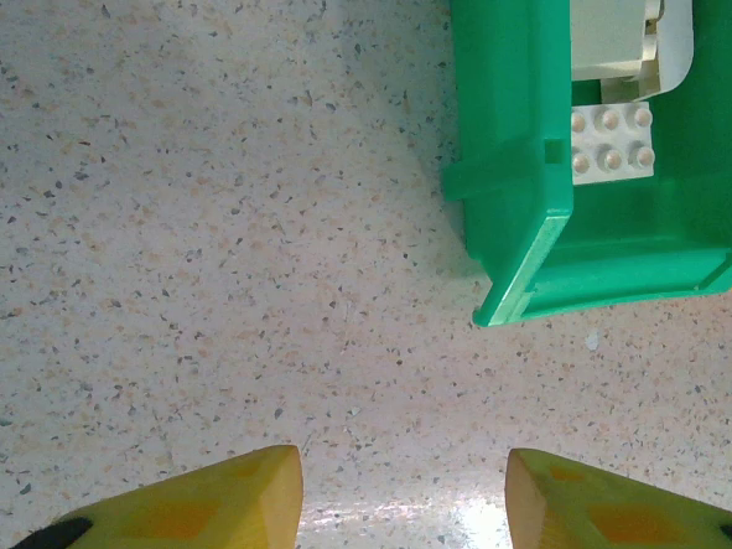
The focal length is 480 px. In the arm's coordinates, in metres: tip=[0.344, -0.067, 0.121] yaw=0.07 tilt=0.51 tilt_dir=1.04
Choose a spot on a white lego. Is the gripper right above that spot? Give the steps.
White lego: pixel (612, 135)
Going straight down, the gripper lands at: (323, 366)
Error right in the picture ≈ 0.116 m
Error up in the picture ≈ 0.095 m
Picture right, in the arm's axes = (cos(yaw), sin(yaw)) = (cos(0.07), sin(0.07)) = (0.998, 0.070)
Picture up, in the arm's axes = (-sin(yaw), cos(yaw)) = (-0.070, 0.998)
Move = error right · picture right + error up · picture up = 0.116 · (0.998, 0.070) + 0.095 · (-0.070, 0.998) = (0.109, 0.103) m
Target = tip + move = (0.344, -0.067) + (0.109, 0.103) = (0.453, 0.036) m
Length of the move = √(0.109² + 0.103²) = 0.150 m
Lined up (within 0.02 m)? 0.150 ≥ 0.02, so no
